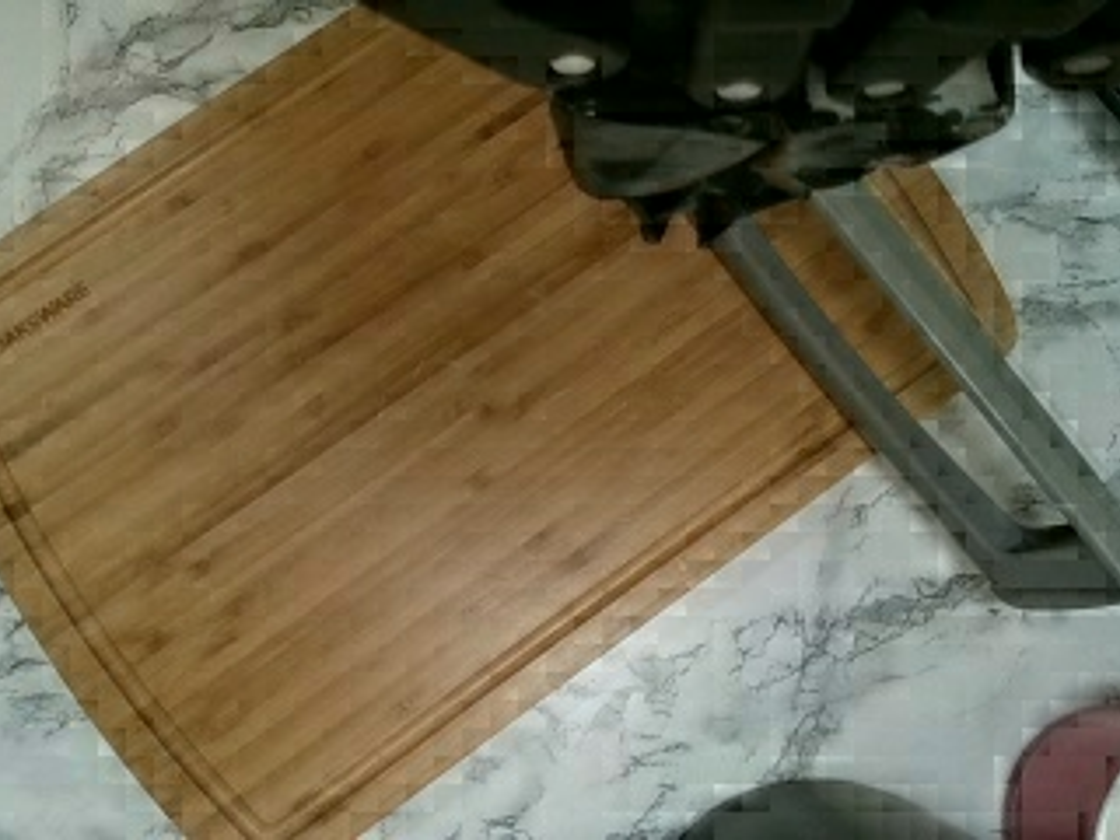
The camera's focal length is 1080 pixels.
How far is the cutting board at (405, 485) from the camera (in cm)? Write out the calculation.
Real span: about 29.6 cm
Endpoints: (150, 142), (553, 684)
Apparent span = sqrt((553 - 150)^2 + (684 - 142)^2) = 675 px
Depth = focal length * real span / apparent span = 1080 * 29.6 / 675 = 47.4 cm
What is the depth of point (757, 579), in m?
0.463
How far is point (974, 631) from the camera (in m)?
0.457
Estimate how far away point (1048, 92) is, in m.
0.495
